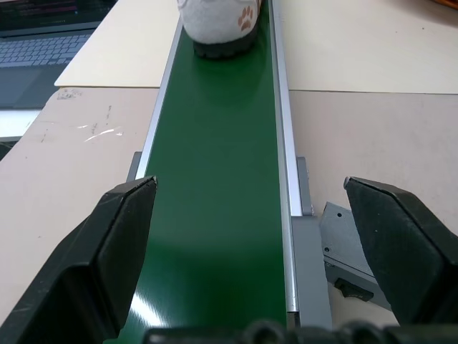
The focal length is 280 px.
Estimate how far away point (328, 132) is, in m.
0.245
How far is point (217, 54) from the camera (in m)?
0.215
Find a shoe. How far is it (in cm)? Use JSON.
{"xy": [222, 26], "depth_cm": 20.1}
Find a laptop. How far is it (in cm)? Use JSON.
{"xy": [44, 32], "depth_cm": 61.0}
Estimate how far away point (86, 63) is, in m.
0.364
